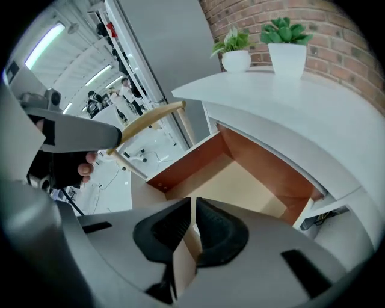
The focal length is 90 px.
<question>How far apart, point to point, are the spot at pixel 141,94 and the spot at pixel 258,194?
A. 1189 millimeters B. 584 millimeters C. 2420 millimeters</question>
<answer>A</answer>
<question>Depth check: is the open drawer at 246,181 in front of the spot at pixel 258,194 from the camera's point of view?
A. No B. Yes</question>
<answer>A</answer>
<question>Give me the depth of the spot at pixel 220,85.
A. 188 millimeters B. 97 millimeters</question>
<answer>B</answer>
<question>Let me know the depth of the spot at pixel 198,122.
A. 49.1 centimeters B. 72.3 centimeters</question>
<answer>B</answer>
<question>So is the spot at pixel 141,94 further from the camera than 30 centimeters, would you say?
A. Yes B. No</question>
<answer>A</answer>
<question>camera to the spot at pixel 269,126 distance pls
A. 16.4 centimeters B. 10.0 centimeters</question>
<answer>B</answer>
